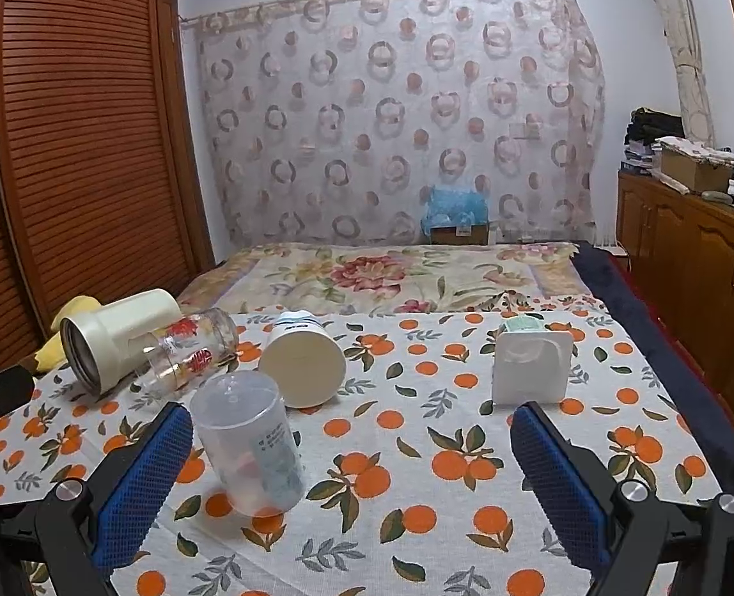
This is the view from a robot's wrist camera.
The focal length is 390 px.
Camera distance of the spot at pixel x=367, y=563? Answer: 18.4 centimeters
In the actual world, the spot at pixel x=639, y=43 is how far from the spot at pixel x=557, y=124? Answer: 81.7 centimeters
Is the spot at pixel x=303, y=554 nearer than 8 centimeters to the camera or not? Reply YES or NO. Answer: NO
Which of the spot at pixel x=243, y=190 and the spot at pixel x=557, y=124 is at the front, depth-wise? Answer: the spot at pixel x=557, y=124
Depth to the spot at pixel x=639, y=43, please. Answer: 148.8 centimeters
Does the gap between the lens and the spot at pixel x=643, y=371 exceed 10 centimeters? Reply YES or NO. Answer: YES
